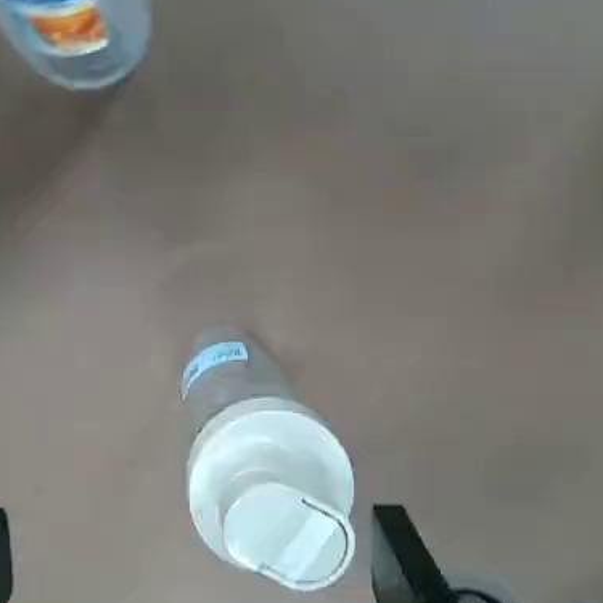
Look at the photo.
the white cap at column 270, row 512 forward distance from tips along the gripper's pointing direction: 2.9 centimeters
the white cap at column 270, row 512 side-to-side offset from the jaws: right: 2.1 centimeters
